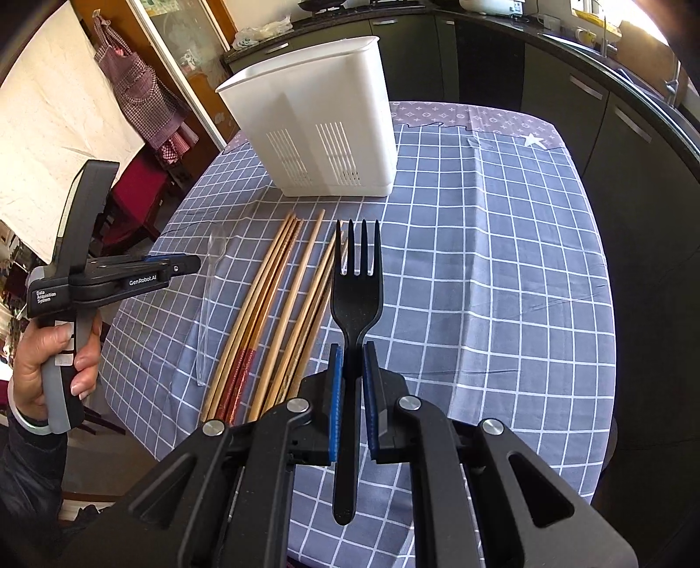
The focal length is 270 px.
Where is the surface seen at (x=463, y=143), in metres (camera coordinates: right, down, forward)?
(0.144, -0.180, 0.279)

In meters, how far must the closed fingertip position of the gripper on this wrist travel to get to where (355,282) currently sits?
0.041

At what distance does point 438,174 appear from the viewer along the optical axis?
266mm

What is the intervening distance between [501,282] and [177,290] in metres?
0.348

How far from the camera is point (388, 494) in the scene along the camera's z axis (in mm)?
146

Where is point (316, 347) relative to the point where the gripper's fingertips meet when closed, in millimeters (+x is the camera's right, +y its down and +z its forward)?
(-26, 10, 82)

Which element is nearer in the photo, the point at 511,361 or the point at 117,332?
the point at 511,361

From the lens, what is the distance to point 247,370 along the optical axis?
213 mm

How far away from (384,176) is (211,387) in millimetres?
255

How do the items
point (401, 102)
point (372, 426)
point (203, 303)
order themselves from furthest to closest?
point (401, 102) → point (203, 303) → point (372, 426)

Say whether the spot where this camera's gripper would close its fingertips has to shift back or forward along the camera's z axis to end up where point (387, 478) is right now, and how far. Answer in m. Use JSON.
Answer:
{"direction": "forward", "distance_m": 0.023}

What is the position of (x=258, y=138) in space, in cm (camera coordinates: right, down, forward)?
(-8.6, -14.6, 22.2)

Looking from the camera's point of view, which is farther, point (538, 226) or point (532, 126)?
point (532, 126)

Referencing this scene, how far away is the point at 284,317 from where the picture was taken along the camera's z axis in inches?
8.88

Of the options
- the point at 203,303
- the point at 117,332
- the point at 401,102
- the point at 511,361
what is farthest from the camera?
the point at 401,102

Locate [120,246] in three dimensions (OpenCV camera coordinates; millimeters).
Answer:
(-1220, -225, 1056)

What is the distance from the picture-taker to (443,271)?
21.4cm

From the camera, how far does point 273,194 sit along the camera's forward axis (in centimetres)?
31.5

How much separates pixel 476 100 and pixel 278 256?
1.436 meters

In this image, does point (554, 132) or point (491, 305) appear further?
point (554, 132)

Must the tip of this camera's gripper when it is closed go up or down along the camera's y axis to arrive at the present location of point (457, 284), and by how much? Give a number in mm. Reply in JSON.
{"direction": "up", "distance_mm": 40}

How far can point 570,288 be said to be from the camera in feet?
0.573

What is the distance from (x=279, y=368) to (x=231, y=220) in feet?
0.692

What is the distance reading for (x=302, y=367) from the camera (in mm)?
203

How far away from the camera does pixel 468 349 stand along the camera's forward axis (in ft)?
0.585

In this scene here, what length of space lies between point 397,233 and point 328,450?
0.206m

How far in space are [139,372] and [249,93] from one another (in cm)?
32.8
